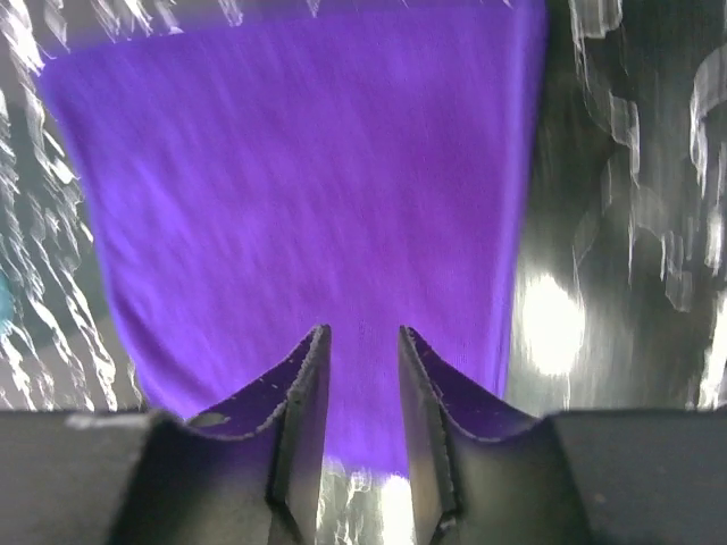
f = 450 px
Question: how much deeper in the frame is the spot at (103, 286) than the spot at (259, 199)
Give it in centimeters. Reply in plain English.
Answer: By about 9.7 cm.

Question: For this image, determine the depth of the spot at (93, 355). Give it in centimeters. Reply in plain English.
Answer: It's roughly 40.1 cm from the lens.

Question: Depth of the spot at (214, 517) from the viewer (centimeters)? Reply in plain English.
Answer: It's roughly 4.7 cm from the lens.

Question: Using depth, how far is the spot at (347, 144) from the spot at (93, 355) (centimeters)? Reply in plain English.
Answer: Just about 32.4 cm.

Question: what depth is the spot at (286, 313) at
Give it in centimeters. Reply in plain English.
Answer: I'd say 28.7 cm.

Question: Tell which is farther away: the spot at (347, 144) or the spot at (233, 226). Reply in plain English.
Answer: The spot at (233, 226) is further away.

